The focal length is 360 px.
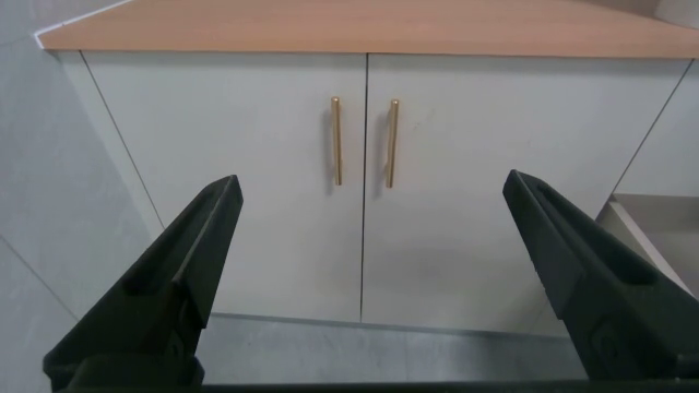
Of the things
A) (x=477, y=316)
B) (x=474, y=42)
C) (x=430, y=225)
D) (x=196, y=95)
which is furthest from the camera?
(x=477, y=316)

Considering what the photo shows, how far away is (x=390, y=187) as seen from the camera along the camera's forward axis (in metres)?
0.556

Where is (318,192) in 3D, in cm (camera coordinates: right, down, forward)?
(-5.1, -1.3, 60.8)

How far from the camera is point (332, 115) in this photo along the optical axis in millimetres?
481

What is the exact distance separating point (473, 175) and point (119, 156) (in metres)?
0.576

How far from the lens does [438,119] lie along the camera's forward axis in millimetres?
501

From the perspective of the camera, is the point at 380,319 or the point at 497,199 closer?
the point at 497,199

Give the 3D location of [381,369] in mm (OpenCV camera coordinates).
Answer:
(86, 434, 911)

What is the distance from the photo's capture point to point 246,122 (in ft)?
1.728

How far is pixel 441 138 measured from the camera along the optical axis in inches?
20.53

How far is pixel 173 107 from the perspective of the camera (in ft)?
1.696

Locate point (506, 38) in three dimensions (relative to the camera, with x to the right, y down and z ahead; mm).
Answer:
(197, -201, 440)

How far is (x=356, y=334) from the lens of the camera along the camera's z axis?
982 mm

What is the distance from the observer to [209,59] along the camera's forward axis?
1.528 ft

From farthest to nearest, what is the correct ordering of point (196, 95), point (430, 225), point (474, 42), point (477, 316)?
point (477, 316)
point (430, 225)
point (196, 95)
point (474, 42)

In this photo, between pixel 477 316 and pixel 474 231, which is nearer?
pixel 474 231

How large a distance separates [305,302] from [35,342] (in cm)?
48.7

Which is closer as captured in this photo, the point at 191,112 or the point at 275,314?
the point at 191,112

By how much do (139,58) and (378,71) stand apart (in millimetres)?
319

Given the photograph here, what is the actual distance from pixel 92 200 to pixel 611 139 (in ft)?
2.584

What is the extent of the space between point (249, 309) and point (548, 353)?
0.785 meters

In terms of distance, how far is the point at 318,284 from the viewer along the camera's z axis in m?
0.788

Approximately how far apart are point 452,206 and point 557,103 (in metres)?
0.221
